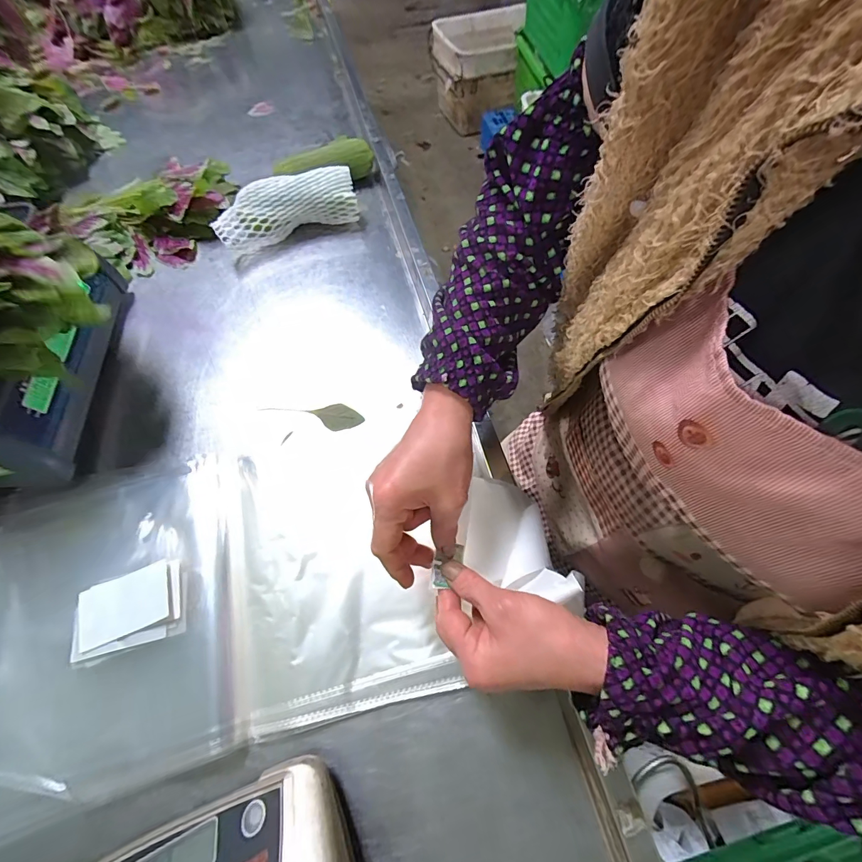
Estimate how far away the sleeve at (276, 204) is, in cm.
61.8
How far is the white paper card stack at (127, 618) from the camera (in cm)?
37.6
